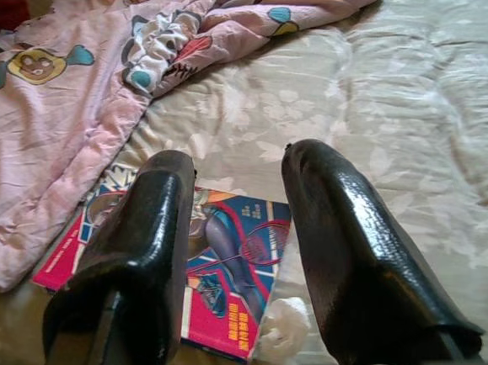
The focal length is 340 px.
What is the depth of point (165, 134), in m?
0.427
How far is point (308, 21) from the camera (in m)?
0.574
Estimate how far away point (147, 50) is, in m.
0.493
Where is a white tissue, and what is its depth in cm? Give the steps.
Pixel: (286, 321)
Endpoints: (279, 362), (290, 297)
Size in the image = √((290 - 279)² + (362 - 297)²) = 66 px
Real size ≈ 4.6 cm
Depth = focal length × real size / size in the image = 340 × 4.6 / 66 = 23.7 cm
